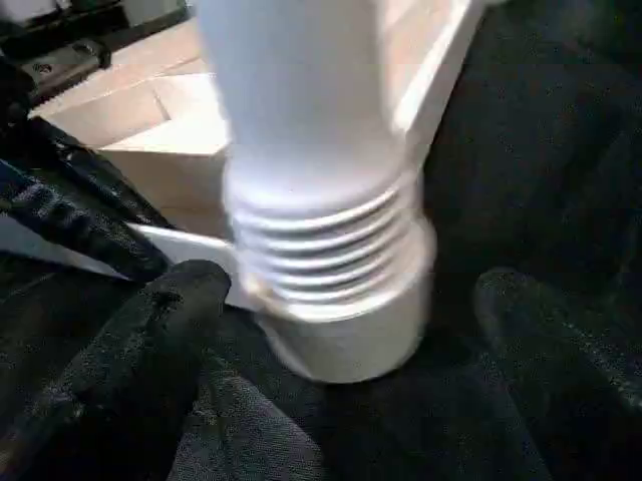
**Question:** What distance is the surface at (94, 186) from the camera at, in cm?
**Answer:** 19.2 centimeters

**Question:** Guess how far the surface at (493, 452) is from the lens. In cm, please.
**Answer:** 12.8 centimeters

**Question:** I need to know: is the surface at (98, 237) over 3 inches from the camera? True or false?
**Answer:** True

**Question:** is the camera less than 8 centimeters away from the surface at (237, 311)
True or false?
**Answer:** False

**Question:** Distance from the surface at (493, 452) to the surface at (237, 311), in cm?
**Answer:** 12.2 centimeters

